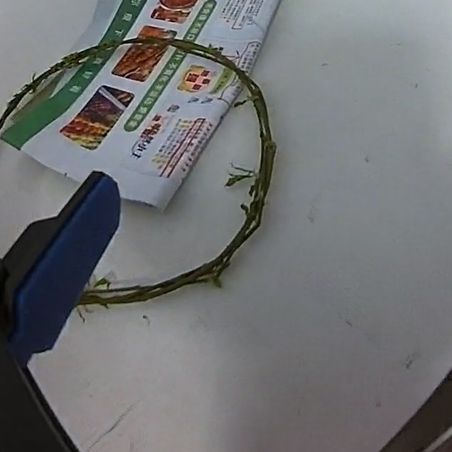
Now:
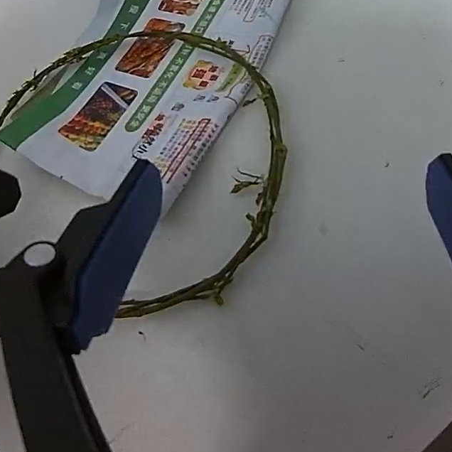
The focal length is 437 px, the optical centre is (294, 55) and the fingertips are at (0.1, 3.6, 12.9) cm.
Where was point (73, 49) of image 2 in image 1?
[70, 54]
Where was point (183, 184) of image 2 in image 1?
[182, 178]
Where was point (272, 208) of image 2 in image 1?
[264, 198]
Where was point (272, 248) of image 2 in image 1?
[265, 235]
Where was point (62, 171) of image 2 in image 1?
[65, 169]
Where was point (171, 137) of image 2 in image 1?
[169, 136]
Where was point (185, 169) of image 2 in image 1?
[183, 164]
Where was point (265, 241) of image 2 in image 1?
[258, 229]
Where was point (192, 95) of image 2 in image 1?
[186, 97]
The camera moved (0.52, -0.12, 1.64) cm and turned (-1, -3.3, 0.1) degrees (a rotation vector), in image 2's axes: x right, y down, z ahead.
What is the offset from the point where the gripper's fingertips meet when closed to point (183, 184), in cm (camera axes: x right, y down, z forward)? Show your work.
Match in image 1: (182, 178)
Lens distortion: noticeable, but triangulation still works here
Corrected for the turn = (182, 178) rotated by (1, 3.3, -0.1) degrees = (209, 168)
Parallax in x = 209 − 183 = 26 px
Pixels from centre = 209 − 294 = -85 px
Depth = (focal length × move right − pixels from centre × move ahead) ÷ parallax = (437 × 0.52 − (-85) × 1.64) ÷ 26 = (227.24 − (-139.4)) ÷ 26 = 366.64 ÷ 26 = 14.1 cm
Right of the camera ≈ -3.8 cm
Down from the camera ≈ 4.4 cm
Offset = (right, down, depth) − fingertips = (-3.8, 4.4, 14.1) − (0.1, 3.6, 12.9) = (-3.9, 0.8, 1.2) cm
Between the fingers? maybe
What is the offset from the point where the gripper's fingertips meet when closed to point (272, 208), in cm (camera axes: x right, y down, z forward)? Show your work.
Match in image 1: (264, 198)
Lens distortion: small
Corrected for the turn = (264, 198) rotated by (1, 3.3, -0.1) degrees = (290, 189)
Parallax in y = 189 − 208 = -19 px
Pixels from centre = 189 − 55 = 134 px
Depth = (focal length × move down − pixels from centre × move ahead) ÷ parallax = (437 × (-0.12) − 134 × 1.64) ÷ (-19) = (-52.44 − 219.76) ÷ (-19) = -272.2 ÷ (-19) = 14.3 cm
Right of the camera ≈ -0.7 cm
Down from the camera ≈ 5.2 cm
Offset = (right, down, depth) − fingertips = (-0.7, 5.2, 14.3) − (0.1, 3.6, 12.9) = (-0.8, 1.6, 1.4) cm
Between the fingers? no
